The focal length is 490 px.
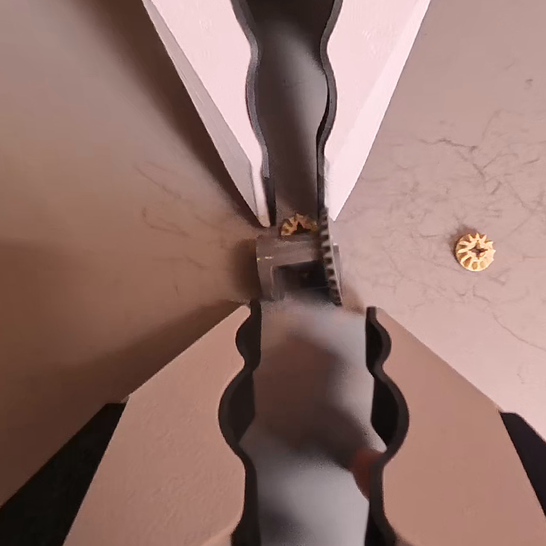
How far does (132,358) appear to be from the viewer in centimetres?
15.5

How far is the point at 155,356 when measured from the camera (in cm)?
15.5

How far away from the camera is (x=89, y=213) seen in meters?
0.167

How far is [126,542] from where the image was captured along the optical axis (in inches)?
2.55

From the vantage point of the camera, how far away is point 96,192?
0.169 meters

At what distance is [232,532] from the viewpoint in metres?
0.065

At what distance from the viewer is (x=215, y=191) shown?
16.8 cm
